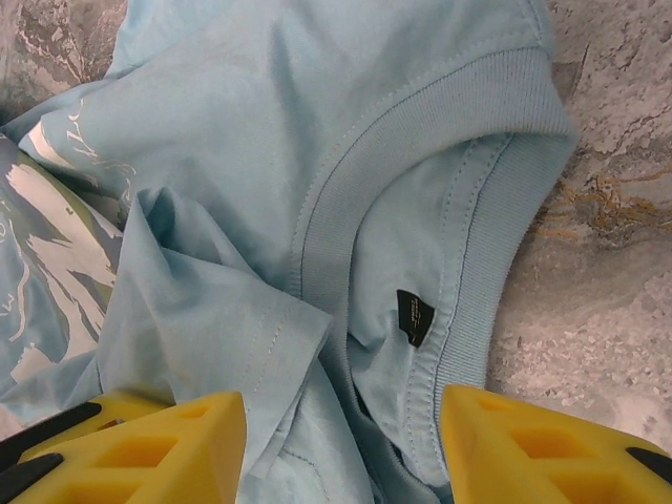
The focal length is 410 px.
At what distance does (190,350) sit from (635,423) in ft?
0.475

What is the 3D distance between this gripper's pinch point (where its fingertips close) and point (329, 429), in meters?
0.056

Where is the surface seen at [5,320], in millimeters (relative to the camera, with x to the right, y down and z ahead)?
(-258, 53, 316)

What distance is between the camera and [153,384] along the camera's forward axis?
0.168 metres

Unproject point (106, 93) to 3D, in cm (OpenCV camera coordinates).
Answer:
(-10.9, -7.5, 19.2)

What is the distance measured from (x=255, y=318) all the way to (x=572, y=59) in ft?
0.420

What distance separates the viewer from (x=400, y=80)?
0.429 ft

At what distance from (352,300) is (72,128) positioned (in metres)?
0.167

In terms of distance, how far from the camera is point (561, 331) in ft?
0.417

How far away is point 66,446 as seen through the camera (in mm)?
68

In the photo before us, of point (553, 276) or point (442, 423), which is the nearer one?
point (442, 423)

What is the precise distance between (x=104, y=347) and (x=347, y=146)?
5.53 inches

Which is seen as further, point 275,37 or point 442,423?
point 275,37

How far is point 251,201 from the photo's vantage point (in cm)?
16.6

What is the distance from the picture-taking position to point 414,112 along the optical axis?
13.2cm

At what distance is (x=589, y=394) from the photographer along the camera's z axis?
4.89 inches

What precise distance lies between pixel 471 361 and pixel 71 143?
0.711ft

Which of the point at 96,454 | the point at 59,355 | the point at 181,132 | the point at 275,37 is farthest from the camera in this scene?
the point at 59,355

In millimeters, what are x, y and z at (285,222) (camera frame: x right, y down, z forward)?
(-20, -12, 159)

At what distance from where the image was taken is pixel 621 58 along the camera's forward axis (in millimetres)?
113

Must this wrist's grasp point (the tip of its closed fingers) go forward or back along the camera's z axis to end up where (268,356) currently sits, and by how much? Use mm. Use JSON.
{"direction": "forward", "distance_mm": 47}

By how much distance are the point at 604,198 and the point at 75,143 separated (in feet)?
0.766

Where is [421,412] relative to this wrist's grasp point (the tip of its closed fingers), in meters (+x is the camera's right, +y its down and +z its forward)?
(0.027, 0.019, 0.045)

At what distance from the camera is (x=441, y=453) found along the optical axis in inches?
5.31

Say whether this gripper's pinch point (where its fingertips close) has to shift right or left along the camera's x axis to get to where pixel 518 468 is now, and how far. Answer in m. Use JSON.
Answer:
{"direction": "right", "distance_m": 0.025}

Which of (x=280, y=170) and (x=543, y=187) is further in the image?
(x=280, y=170)

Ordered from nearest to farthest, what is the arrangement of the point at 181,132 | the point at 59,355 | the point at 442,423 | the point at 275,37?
the point at 442,423, the point at 275,37, the point at 181,132, the point at 59,355
